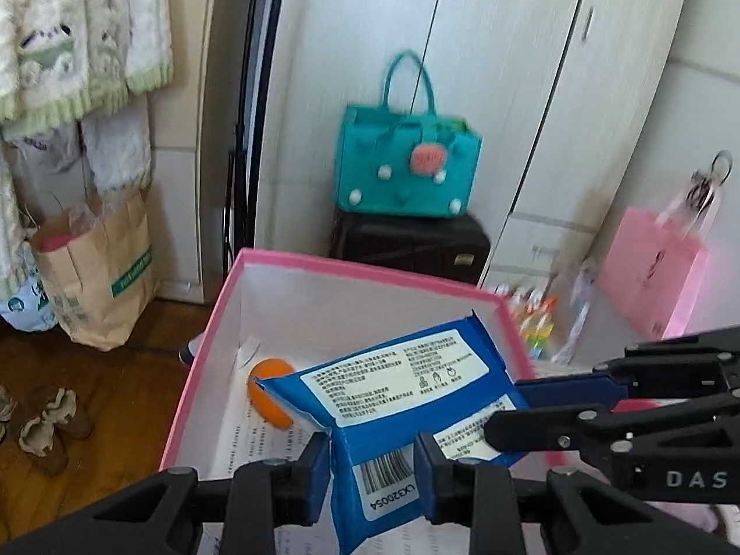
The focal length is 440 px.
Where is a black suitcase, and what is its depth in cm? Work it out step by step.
Pixel: (450, 249)
Edge pixels: (334, 223), (489, 252)
Span in the image = √((489 - 334)² + (252 - 223)²) = 158 px
Physical span ≈ 35.9 cm
Distance from the camera = focal length · physical span / span in the image = 440 · 35.9 / 158 = 100.0 cm
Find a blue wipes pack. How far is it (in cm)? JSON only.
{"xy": [440, 379], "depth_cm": 18.7}
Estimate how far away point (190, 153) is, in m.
1.01
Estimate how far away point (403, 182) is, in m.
0.86
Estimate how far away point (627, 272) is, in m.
0.99
